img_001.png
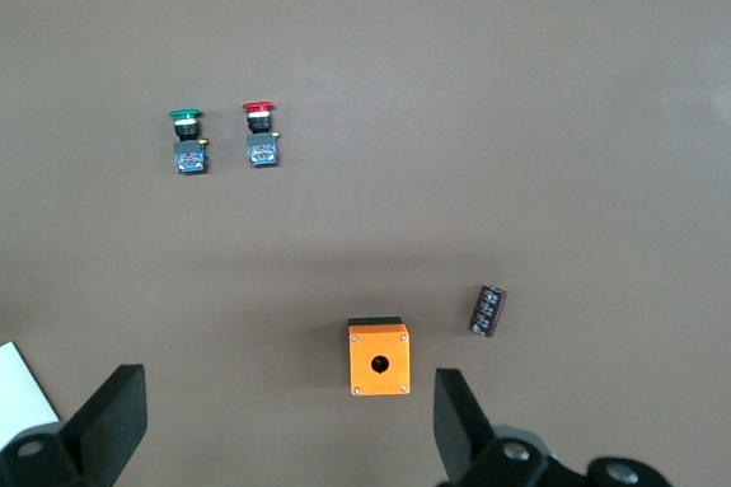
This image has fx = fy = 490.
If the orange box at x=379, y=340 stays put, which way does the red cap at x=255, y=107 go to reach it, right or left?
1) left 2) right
2) right

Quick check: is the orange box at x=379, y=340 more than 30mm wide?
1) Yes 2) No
1) Yes

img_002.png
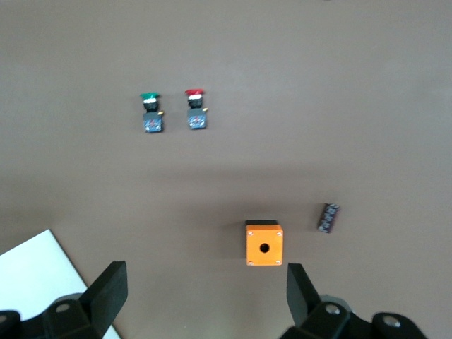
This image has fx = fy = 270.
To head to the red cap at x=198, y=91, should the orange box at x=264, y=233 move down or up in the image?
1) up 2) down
1) up

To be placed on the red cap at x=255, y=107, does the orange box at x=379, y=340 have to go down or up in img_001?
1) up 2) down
1) up

